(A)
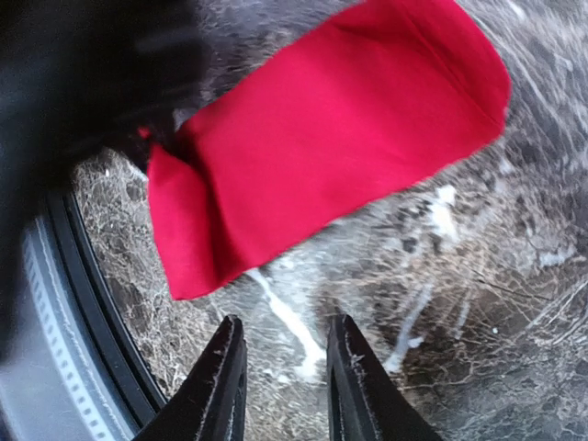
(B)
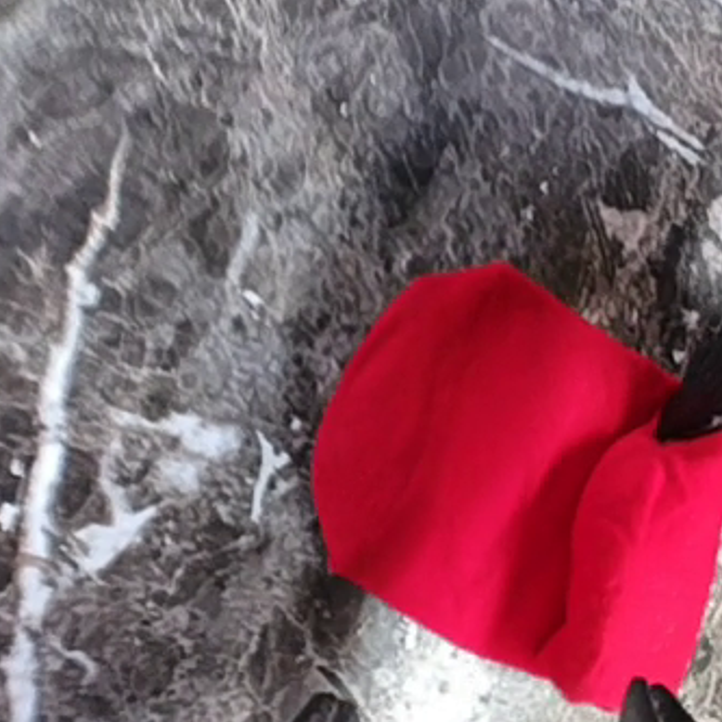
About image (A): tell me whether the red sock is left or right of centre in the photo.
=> right
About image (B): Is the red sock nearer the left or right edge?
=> right
